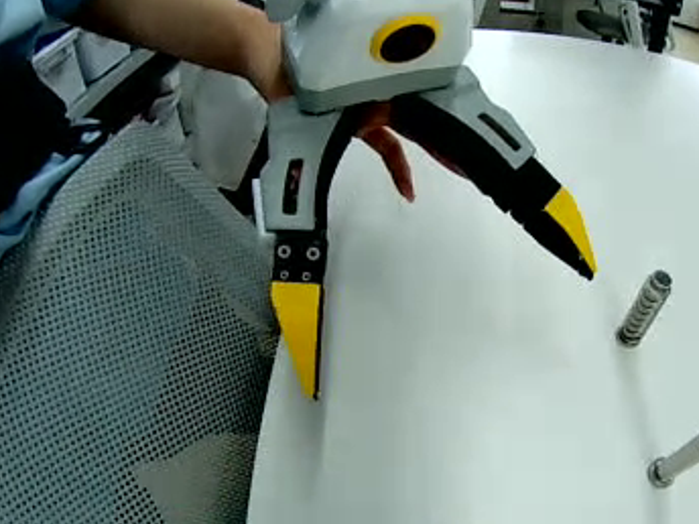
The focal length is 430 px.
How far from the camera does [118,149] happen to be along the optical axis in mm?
219

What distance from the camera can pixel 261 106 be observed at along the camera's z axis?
2.945 feet

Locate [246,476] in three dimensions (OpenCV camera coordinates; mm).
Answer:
(-71, 128, 241)

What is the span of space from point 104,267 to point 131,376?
0.205 ft

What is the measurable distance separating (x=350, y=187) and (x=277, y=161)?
0.176 meters

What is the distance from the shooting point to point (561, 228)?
19.3cm

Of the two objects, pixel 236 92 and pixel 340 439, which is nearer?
pixel 340 439

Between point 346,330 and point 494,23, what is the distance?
2962 millimetres

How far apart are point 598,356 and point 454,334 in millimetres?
88

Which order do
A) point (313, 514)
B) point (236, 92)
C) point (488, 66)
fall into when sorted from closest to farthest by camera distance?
point (313, 514)
point (488, 66)
point (236, 92)

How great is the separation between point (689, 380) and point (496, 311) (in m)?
0.130

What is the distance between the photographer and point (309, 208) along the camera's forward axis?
0.180m

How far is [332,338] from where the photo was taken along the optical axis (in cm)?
25.8

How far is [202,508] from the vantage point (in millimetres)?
213

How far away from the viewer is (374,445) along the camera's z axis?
207 mm

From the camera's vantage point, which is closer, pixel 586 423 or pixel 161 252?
pixel 586 423

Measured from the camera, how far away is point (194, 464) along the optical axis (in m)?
0.225

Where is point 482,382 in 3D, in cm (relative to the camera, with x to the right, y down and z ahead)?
(7.2, 6.5, 21.8)

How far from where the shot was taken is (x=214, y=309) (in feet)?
0.902

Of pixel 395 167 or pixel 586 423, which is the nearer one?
pixel 586 423

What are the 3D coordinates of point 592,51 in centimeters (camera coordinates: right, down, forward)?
(34.7, -35.9, 54.7)

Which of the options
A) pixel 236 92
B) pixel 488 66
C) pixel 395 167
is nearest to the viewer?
pixel 395 167

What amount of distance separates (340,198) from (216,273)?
0.122m
